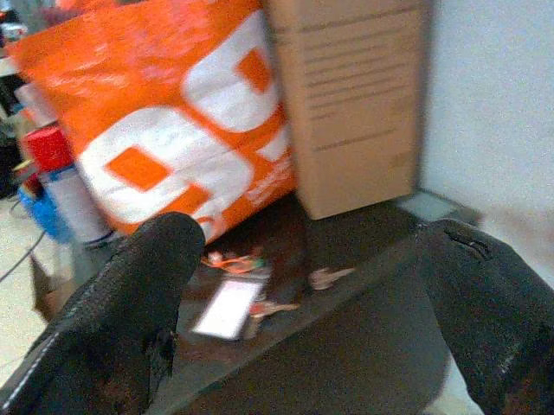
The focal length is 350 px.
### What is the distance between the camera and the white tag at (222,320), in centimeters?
42 cm

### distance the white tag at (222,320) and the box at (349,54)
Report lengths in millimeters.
358 mm

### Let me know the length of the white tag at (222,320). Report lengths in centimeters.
8 cm

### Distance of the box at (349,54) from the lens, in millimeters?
430 mm

